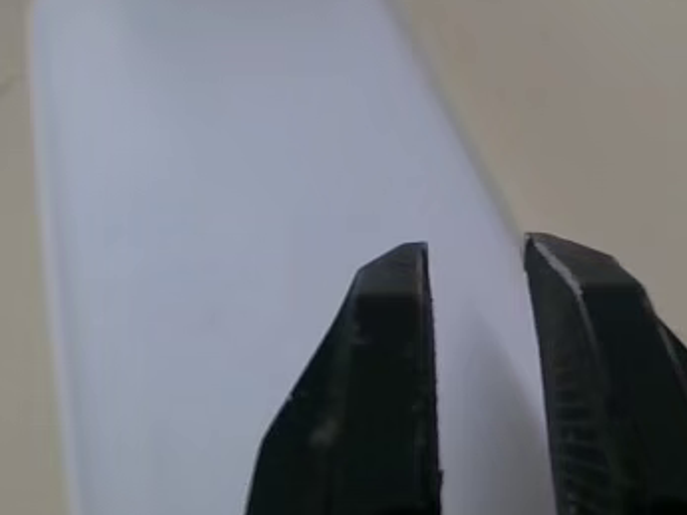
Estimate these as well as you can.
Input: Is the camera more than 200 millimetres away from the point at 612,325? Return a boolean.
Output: false
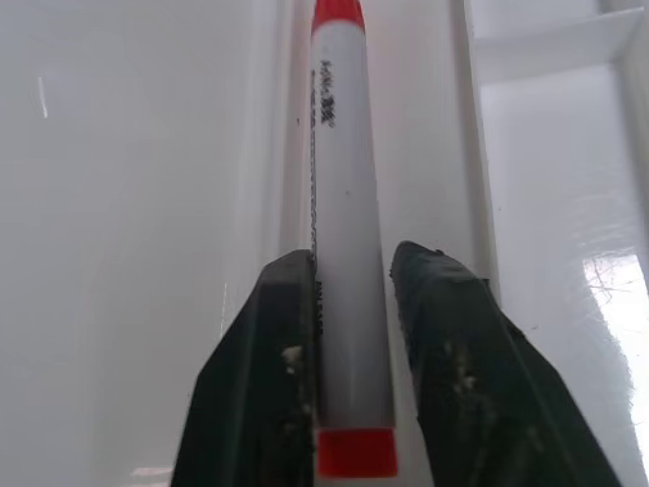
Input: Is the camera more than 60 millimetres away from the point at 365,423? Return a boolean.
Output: true
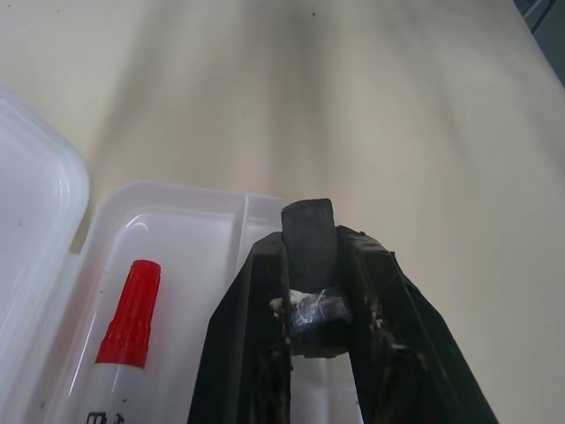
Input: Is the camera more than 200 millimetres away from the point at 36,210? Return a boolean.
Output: false
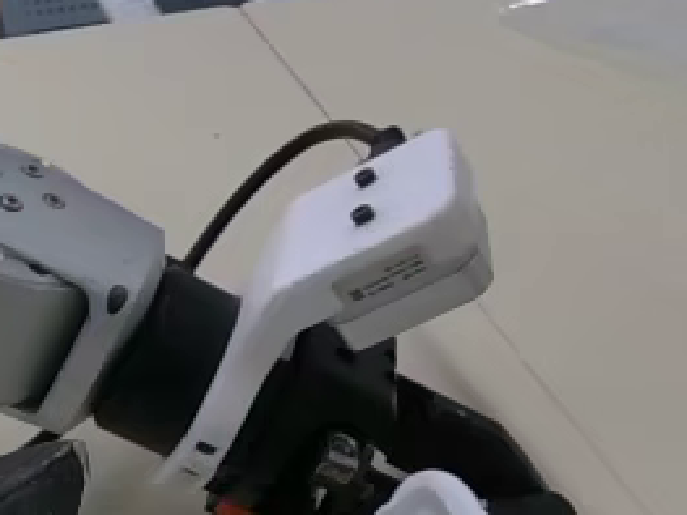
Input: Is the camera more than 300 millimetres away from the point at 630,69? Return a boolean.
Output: true
